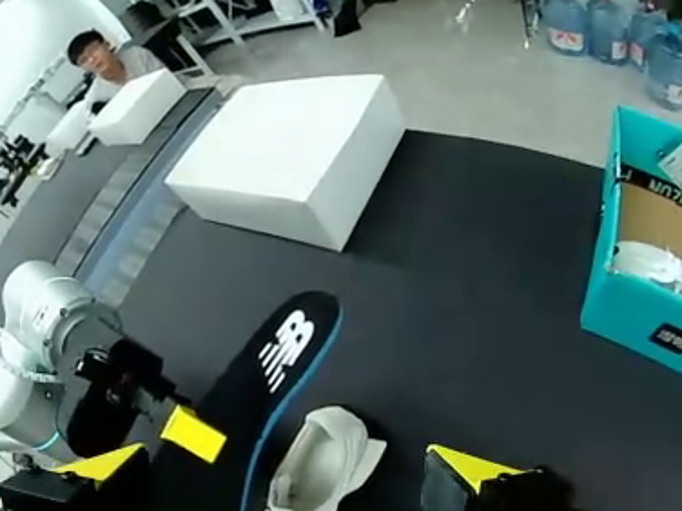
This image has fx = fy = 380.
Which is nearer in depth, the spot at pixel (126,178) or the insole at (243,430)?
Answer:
insole at (243,430)
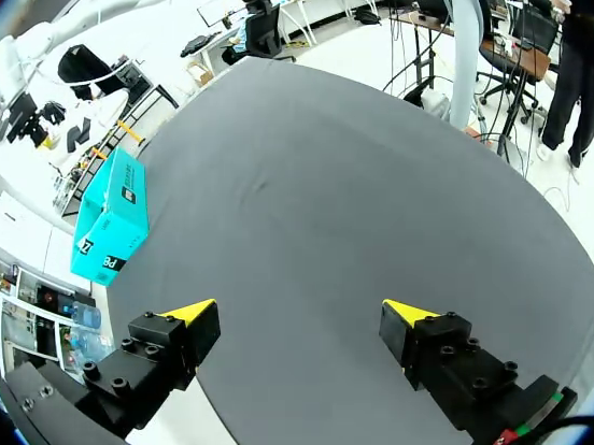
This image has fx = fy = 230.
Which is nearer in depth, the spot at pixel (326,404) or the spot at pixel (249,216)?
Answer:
spot at pixel (326,404)
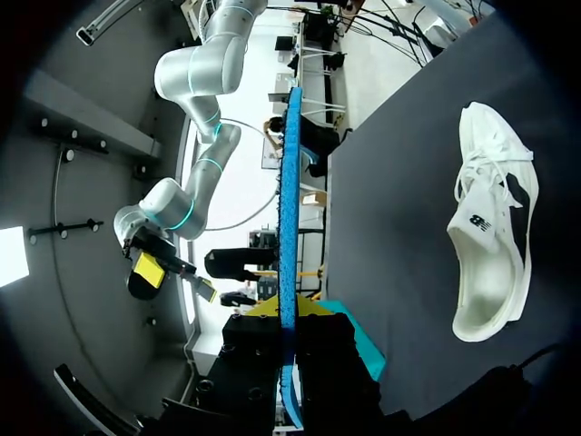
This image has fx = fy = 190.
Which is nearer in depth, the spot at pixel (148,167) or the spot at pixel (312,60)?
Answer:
spot at pixel (148,167)
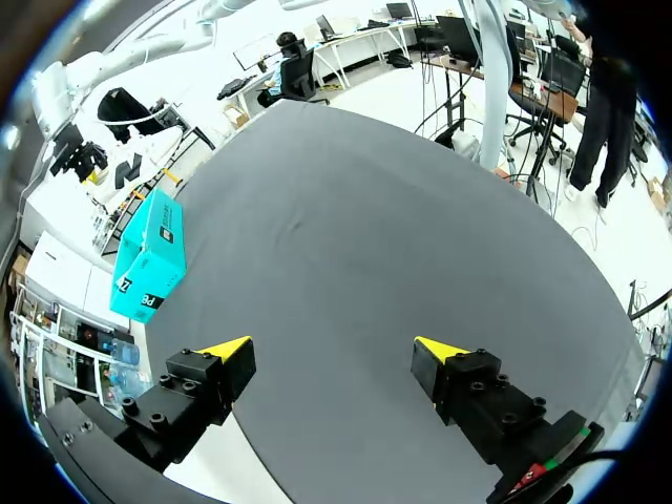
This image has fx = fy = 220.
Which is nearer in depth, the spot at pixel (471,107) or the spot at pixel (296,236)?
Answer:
spot at pixel (296,236)
